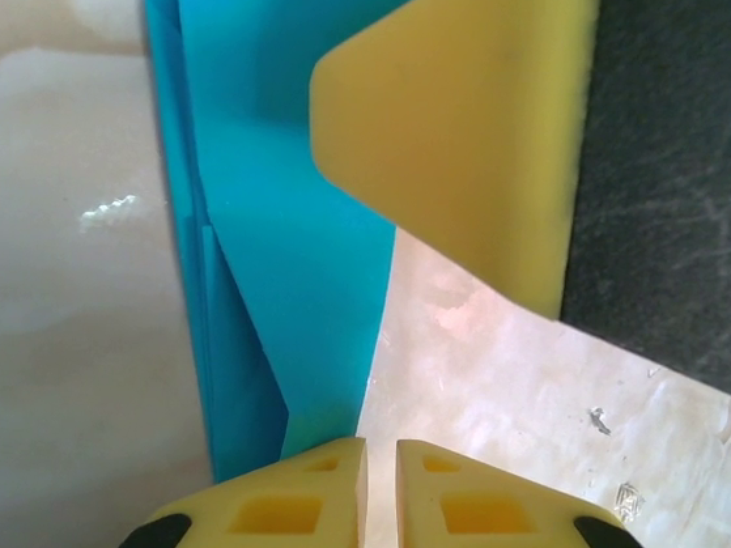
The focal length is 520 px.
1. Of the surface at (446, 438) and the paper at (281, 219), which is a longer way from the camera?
The surface at (446, 438)
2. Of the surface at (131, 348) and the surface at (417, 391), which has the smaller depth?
The surface at (131, 348)
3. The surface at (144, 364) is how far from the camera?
7.8 cm
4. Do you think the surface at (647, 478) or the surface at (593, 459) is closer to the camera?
The surface at (593, 459)
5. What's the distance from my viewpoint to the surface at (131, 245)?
7.5 cm
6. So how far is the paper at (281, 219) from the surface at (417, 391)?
4.9 cm
